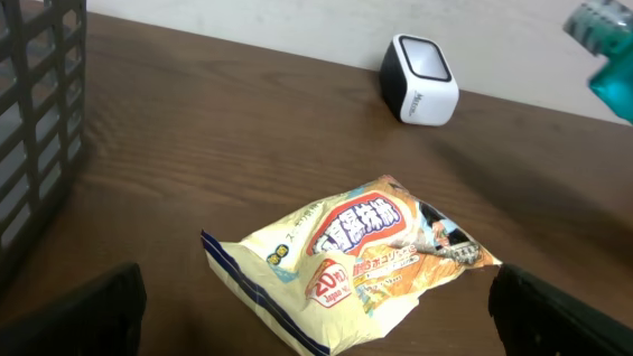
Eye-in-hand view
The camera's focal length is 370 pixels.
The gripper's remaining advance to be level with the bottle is 6.7 inches.
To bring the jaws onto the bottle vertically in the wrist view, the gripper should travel 0.3 inches up.
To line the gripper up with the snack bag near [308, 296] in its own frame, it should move 0.1 inches left and 4.2 inches down.
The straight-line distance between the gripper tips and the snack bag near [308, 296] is 5.6 inches.
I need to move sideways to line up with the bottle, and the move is 8.4 inches right.
